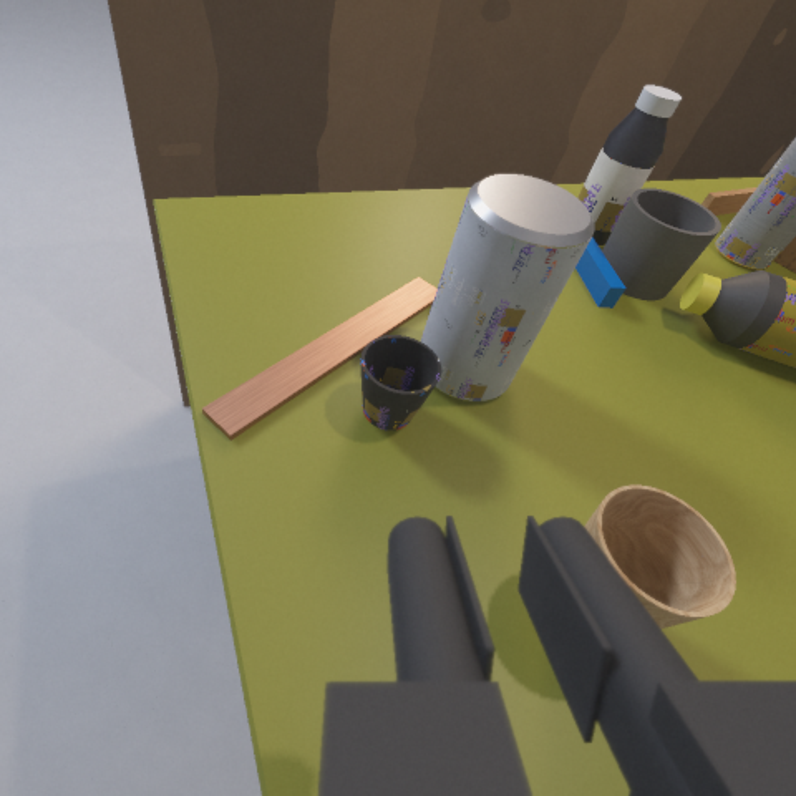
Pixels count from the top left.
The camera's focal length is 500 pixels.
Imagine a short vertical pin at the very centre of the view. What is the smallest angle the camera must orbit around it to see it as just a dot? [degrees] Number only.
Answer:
42
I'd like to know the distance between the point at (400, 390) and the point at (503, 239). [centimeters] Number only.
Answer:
11
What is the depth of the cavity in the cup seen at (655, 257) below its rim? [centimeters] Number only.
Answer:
6
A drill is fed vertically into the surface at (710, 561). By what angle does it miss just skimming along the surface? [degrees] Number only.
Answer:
6
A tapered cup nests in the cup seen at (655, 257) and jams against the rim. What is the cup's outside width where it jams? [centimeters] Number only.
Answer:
6
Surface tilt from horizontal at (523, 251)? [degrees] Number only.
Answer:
89
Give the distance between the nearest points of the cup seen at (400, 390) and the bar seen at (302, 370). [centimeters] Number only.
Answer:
3
